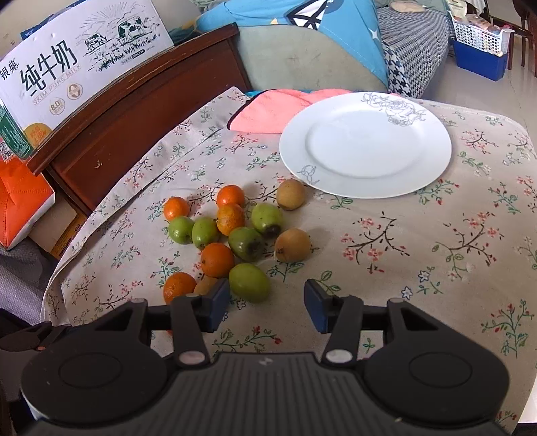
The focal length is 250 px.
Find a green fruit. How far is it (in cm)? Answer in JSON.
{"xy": [248, 282], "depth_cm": 18.0}
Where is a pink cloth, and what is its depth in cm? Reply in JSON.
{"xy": [267, 114], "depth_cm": 35.4}
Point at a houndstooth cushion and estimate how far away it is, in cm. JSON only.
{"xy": [415, 40], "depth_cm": 50.4}
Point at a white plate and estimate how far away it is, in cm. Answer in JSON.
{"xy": [356, 144], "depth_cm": 26.2}
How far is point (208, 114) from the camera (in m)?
0.438
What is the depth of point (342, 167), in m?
0.247
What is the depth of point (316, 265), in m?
0.191
